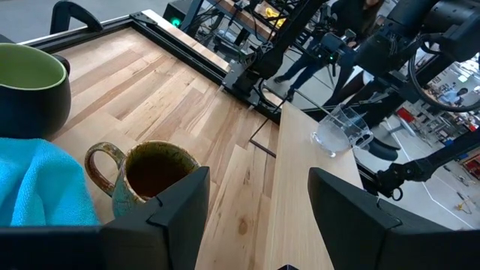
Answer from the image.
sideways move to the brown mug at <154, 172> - 5.3in to the left.
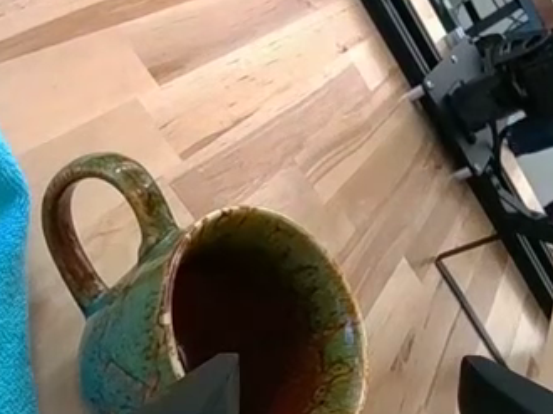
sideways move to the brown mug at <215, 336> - 2.3in to the left.
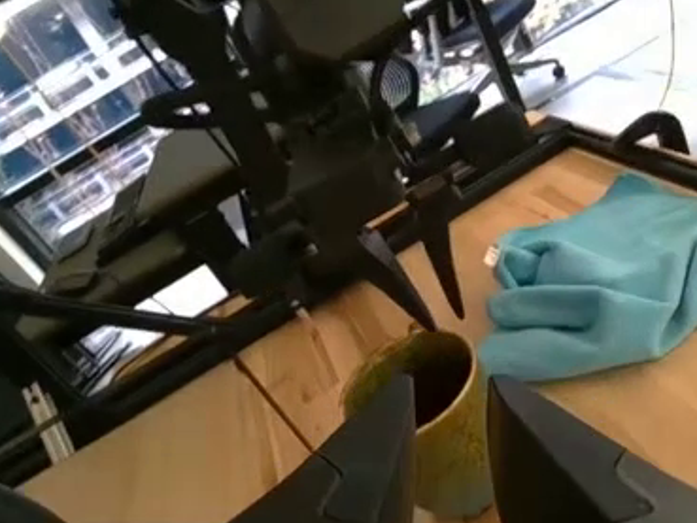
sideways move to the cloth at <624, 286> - 6.8in to the right.
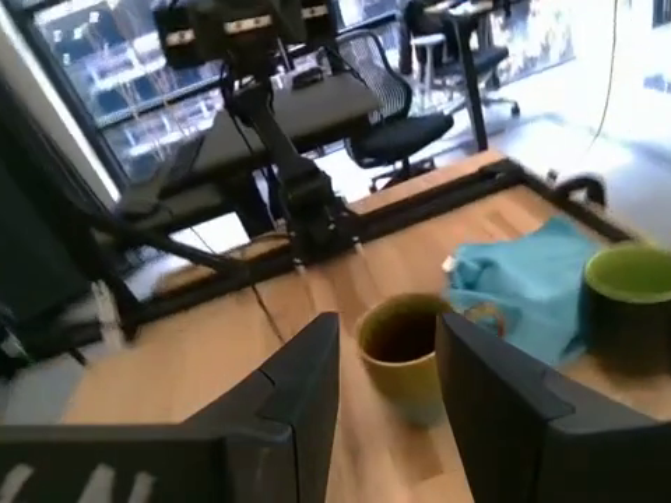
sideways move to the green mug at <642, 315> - 9.2in to the right.
